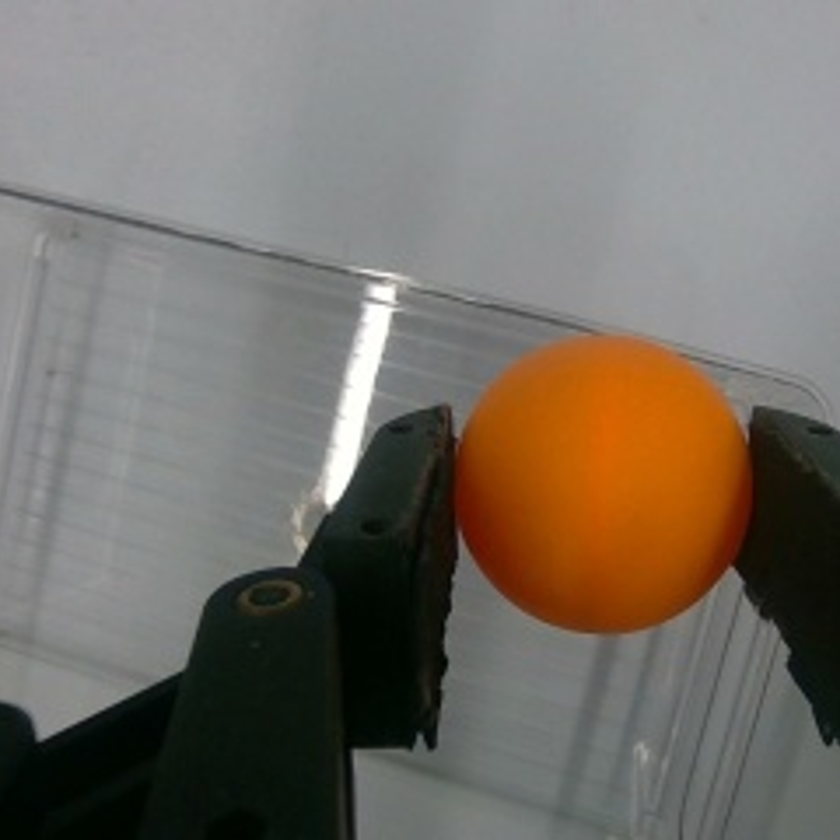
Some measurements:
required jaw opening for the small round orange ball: 3.4 cm.
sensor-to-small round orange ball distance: 8.0 cm.
